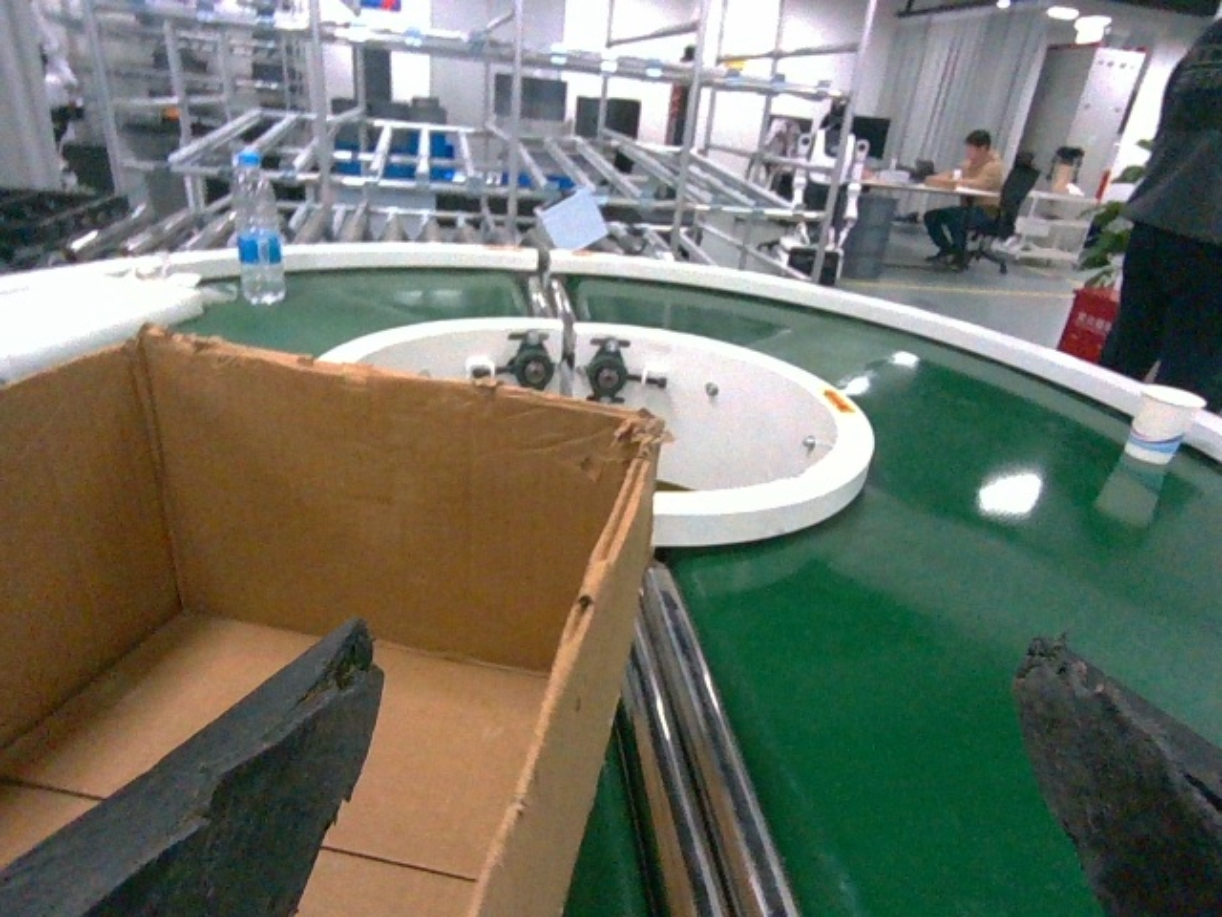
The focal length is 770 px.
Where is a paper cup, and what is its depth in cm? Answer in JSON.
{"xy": [1165, 415], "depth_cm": 93.5}
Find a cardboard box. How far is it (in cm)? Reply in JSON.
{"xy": [214, 501], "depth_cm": 47.1}
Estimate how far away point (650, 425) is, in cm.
38.2
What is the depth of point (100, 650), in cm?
45.3
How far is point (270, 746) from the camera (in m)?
0.075
